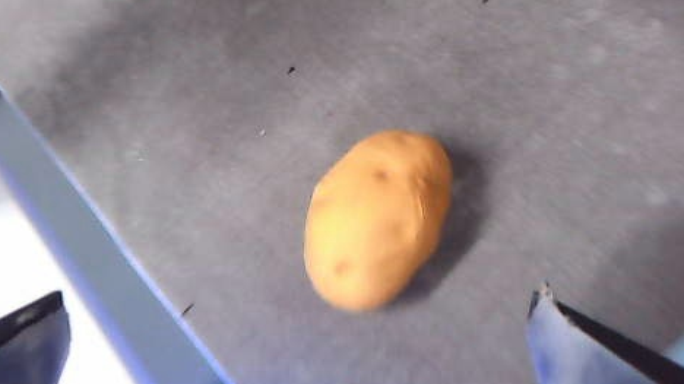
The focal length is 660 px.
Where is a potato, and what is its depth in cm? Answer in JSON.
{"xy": [379, 206], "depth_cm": 30.1}
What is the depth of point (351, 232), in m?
0.30
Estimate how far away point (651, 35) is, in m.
0.34
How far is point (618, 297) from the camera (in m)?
0.30
